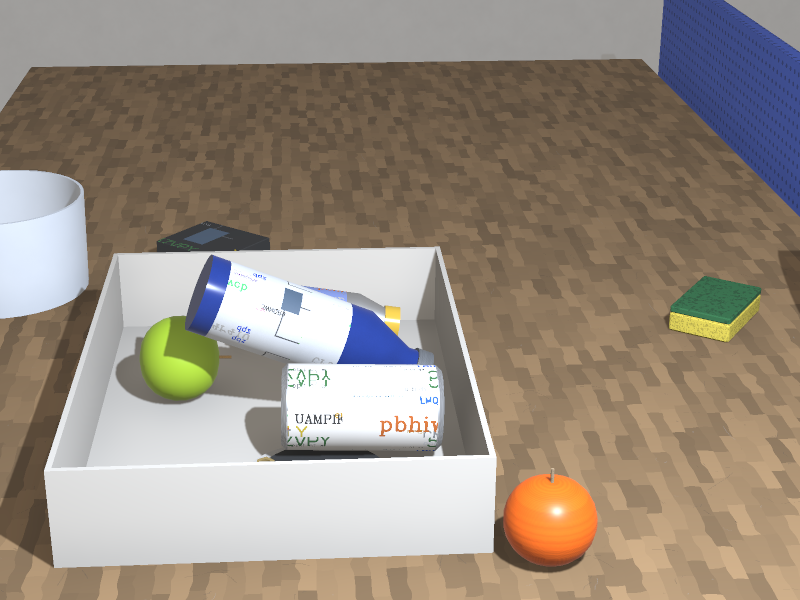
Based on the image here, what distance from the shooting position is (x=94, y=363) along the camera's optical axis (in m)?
1.138

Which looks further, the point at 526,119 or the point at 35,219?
the point at 526,119

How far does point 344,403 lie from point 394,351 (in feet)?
0.297

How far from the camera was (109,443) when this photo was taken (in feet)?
3.668

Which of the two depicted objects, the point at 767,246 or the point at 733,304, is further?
the point at 767,246

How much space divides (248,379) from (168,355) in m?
0.099

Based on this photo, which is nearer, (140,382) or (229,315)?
(229,315)

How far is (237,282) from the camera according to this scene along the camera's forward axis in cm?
108.7

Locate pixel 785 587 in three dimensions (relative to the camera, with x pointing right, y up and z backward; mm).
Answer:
(257, -192, -946)

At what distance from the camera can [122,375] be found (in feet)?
4.037

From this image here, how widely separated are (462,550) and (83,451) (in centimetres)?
30.3

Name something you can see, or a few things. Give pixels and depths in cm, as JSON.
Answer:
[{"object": "sponge", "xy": [714, 309], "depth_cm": 131.5}, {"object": "can", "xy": [362, 407], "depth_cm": 105.6}]

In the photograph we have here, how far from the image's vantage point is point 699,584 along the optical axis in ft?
3.112

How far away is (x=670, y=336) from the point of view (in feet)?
4.326

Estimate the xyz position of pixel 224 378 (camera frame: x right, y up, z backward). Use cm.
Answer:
(-15.2, -6.8, -122.6)

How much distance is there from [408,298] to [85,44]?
111.18 inches

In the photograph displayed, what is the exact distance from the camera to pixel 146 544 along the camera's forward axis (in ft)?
3.152

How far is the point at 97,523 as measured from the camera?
952 millimetres
